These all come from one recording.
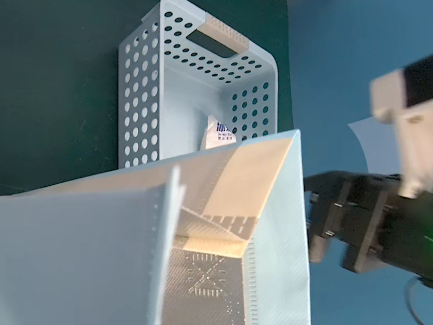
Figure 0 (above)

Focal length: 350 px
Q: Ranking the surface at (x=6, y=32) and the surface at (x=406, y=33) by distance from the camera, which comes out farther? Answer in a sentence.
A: The farther one is the surface at (x=406, y=33).
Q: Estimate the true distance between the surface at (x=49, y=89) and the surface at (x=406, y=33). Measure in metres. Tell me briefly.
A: roughly 0.548 m
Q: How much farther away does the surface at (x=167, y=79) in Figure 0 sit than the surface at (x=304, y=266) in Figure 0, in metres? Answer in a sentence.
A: I'd say 0.301 m.
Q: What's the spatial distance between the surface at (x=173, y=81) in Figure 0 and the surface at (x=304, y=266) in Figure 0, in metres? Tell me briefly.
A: Estimated: 0.355 m.
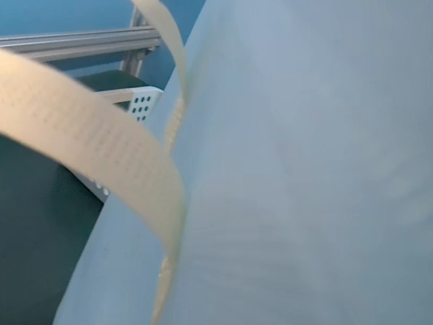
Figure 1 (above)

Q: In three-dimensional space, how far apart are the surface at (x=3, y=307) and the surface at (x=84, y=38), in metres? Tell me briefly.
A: ~0.511 m
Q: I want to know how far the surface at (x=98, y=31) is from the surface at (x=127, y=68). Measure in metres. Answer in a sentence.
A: It comes to 0.134 m.
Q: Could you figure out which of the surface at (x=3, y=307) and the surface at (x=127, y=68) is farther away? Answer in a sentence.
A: The surface at (x=127, y=68), it's more distant.
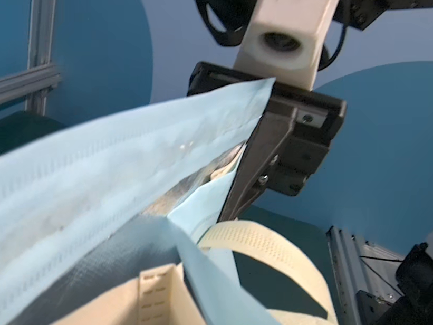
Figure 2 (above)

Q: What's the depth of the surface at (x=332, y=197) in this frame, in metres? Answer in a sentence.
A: The surface at (x=332, y=197) sits about 0.805 m away.
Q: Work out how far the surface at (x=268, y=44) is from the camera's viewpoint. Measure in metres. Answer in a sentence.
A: Its depth is about 0.225 m.
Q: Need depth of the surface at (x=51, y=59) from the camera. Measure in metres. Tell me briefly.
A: About 0.760 m.
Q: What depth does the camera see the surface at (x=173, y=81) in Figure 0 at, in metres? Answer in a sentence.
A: I'd estimate 0.485 m.
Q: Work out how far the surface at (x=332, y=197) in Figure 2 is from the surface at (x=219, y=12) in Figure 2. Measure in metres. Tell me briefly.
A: Straight line: 0.596 m.
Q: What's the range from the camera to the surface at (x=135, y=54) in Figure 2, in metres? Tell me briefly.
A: 0.750 m or so.
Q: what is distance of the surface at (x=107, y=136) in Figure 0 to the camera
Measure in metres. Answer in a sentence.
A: Its depth is about 0.391 m.
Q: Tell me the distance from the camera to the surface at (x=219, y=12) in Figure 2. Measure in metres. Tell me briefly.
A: Looks like 0.284 m.
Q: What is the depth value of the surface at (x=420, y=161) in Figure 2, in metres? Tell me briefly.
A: 0.771 m.
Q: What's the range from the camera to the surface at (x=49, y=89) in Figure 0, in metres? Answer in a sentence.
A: It's about 0.344 m away.
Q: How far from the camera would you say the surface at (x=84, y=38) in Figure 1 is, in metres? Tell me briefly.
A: Maybe 0.659 m.
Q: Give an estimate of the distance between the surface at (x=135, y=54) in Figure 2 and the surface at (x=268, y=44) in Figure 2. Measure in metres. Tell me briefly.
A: Close to 0.577 m.
